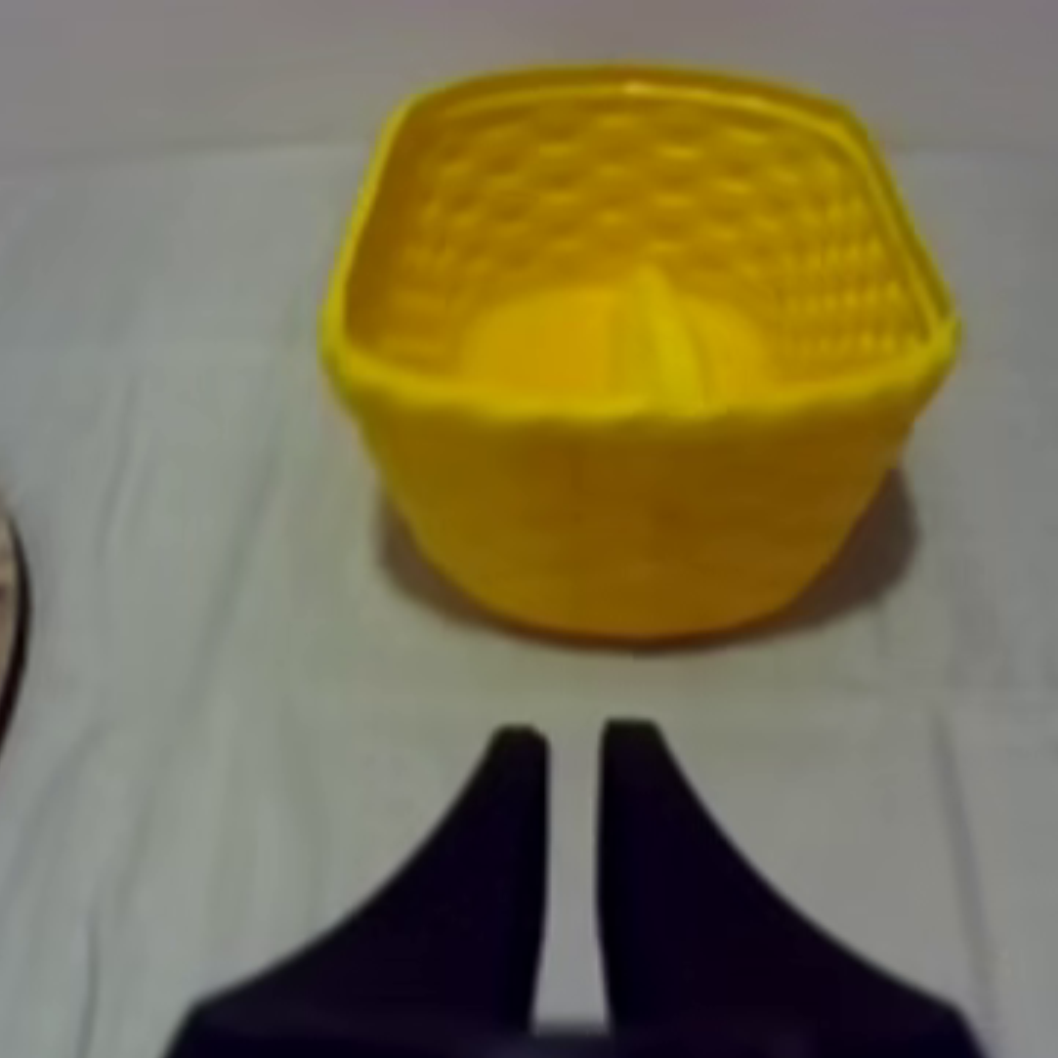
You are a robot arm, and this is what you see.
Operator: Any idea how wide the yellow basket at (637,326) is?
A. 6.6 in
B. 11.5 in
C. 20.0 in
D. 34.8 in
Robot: A.
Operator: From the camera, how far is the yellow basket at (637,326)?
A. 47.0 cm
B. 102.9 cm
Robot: A.
